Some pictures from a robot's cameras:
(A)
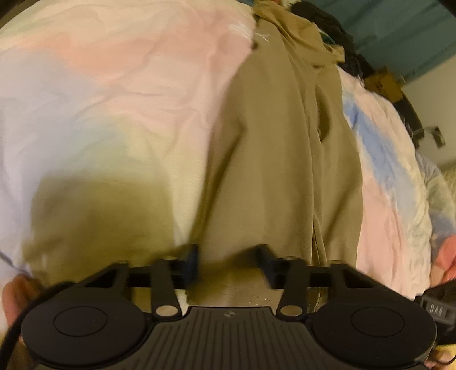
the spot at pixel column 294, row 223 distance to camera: 182 millimeters
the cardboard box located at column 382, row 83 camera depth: 1147 millimeters
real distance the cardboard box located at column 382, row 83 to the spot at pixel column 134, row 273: 1861 millimeters
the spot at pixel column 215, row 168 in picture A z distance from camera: 174 millimeters
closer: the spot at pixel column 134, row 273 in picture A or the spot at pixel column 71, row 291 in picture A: the spot at pixel column 71, row 291 in picture A
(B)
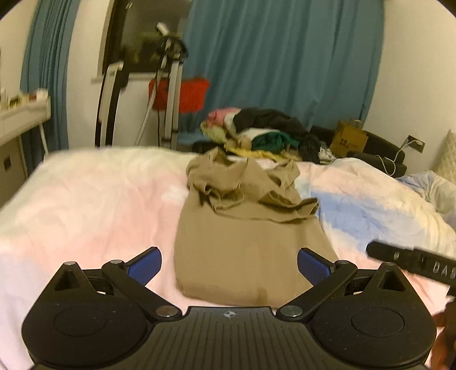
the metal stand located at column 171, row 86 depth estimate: 866 millimeters
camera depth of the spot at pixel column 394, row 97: 1328 millimeters
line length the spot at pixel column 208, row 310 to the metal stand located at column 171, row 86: 1026 millimeters
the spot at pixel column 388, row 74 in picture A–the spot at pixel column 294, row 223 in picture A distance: 1745 millimeters
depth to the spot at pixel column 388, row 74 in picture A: 1072 millimeters
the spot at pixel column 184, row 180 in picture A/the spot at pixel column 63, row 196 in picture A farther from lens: the spot at pixel column 184, row 180 in picture A
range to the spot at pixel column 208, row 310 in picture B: 60 millimeters
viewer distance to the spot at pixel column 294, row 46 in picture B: 1291 millimeters
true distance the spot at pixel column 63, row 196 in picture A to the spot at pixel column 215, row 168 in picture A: 122 millimeters
